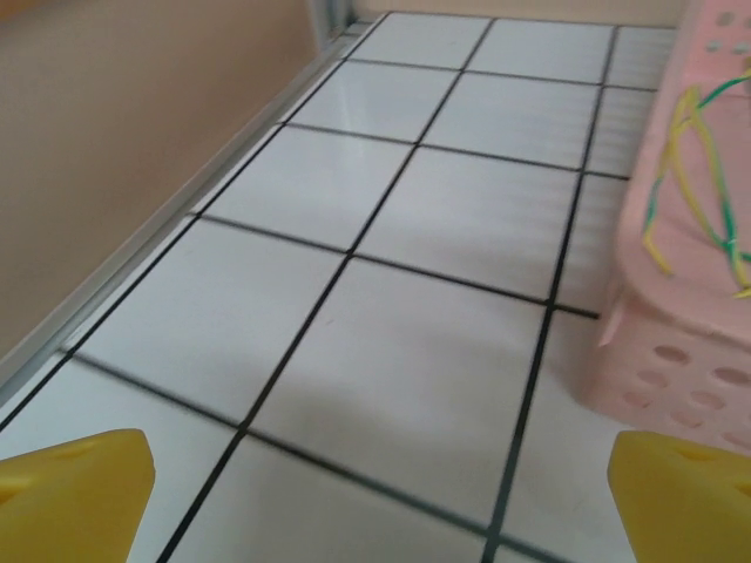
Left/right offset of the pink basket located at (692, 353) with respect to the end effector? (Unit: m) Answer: Right by 0.080 metres
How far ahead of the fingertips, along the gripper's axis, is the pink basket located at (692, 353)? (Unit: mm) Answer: Approx. 29 millimetres
